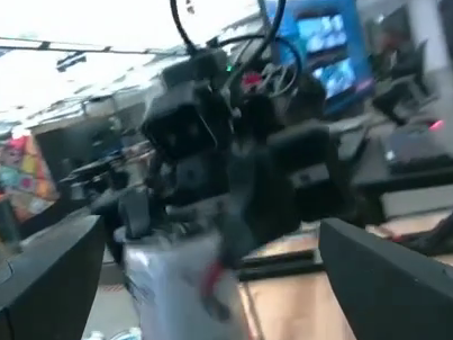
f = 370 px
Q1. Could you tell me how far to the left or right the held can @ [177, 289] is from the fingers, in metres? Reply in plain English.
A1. I need to move sideways to line up with the held can @ [177, 289], and the move is 0.012 metres left.

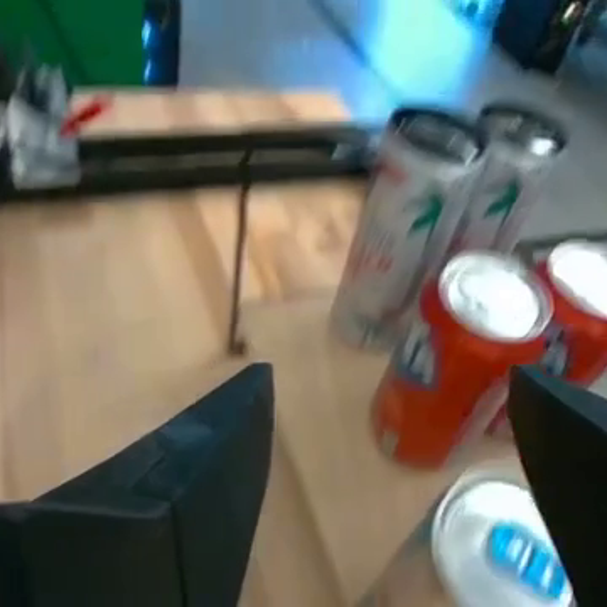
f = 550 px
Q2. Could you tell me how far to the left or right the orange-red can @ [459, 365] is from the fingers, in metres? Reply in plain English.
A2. I need to move sideways to line up with the orange-red can @ [459, 365], and the move is 0.037 metres right.

